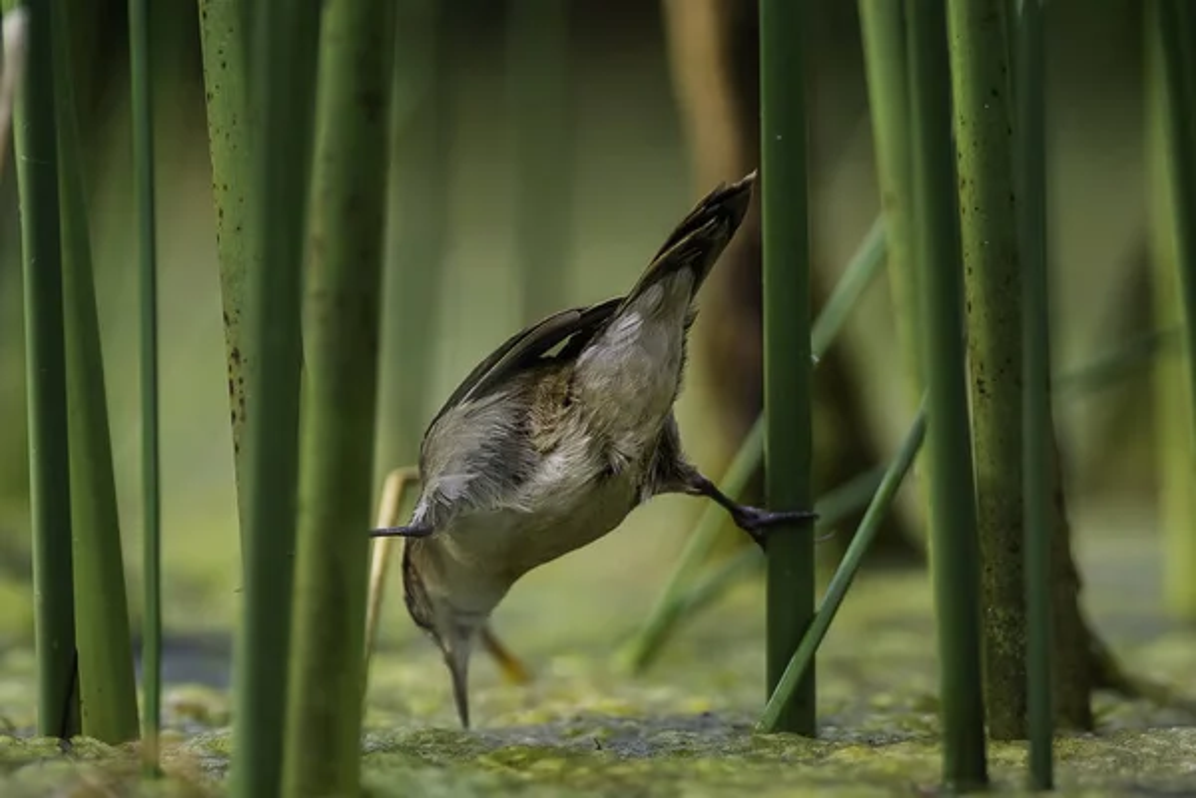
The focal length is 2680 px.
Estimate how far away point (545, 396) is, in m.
0.709
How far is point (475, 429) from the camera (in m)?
0.711
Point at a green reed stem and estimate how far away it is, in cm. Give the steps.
Position in the image: (752, 455)
Edges: (628, 667), (884, 228)
Apparent size = sqrt((884 - 628)**2 + (667 - 228)**2) = 508 px
True size ~ 15.0 cm
Depth = focal length * true size / apparent size = 2680 * 15.0 / 508 = 79.1 cm
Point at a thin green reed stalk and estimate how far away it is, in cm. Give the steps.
Position in the image: (872, 481)
Edges: (632, 641), (1175, 330)
Apparent size = sqrt((1175 - 632)**2 + (641 - 330)**2) = 626 px
True size ~ 18.9 cm
Depth = focal length * true size / apparent size = 2680 * 18.9 / 626 = 80.9 cm
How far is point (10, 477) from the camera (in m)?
1.041
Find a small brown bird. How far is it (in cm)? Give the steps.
Position in the image: (563, 443)
Edges: (419, 623), (754, 172)
Apparent size = sqrt((754 - 419)**2 + (623 - 172)**2) = 562 px
True size ~ 14.8 cm
Depth = focal length * true size / apparent size = 2680 * 14.8 / 562 = 70.6 cm
